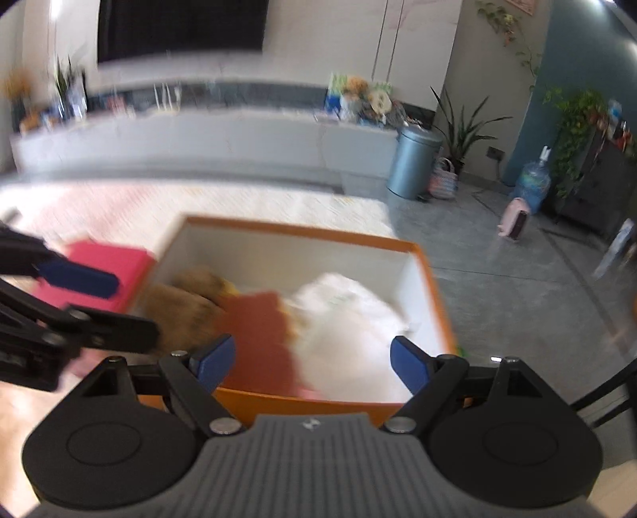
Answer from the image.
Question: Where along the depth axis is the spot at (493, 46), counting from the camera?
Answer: 132.9 cm

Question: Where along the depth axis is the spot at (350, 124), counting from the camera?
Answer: 163.3 cm

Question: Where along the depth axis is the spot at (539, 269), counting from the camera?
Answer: 134.0 cm

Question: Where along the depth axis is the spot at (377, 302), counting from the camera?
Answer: 35.2 cm

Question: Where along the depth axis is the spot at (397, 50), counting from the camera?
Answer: 144.6 cm

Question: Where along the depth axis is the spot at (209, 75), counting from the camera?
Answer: 153.2 cm

